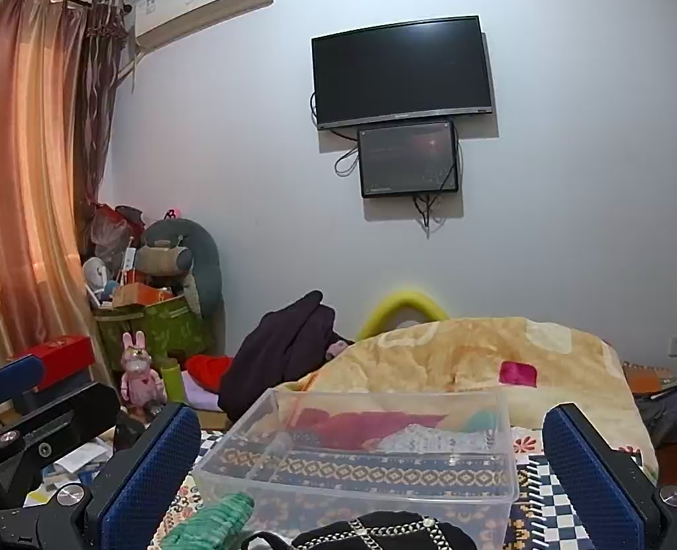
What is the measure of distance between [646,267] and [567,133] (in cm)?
66.4

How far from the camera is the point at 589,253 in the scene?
1.460m

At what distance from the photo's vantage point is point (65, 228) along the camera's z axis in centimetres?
168.2

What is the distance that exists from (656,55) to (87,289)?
2.836m

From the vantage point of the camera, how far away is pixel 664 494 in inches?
2.16

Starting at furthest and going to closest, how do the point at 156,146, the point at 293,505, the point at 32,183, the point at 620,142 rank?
the point at 156,146 → the point at 32,183 → the point at 620,142 → the point at 293,505

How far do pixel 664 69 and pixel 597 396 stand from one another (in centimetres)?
154.6

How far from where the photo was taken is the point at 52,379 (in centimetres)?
97.3

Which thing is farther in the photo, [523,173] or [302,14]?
[302,14]

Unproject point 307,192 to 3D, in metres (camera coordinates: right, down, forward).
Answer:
(-0.142, -0.365, 1.795)

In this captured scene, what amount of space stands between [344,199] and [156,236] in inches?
38.47

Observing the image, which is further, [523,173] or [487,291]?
[487,291]

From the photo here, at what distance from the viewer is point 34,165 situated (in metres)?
1.509

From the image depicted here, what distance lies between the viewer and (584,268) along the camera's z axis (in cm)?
147.7

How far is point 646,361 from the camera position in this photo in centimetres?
143.6

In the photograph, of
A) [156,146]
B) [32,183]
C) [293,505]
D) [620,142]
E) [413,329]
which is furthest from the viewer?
[156,146]

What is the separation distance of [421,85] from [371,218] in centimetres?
60.0

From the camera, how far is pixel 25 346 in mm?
1428

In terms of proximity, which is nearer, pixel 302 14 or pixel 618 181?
pixel 618 181

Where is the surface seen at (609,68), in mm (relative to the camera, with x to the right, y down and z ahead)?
(1112, -895, 1288)

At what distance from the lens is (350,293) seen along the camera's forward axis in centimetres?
181.1

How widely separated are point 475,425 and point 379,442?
10.6cm

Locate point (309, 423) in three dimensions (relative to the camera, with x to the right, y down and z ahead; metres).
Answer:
(-0.034, 0.164, 0.435)
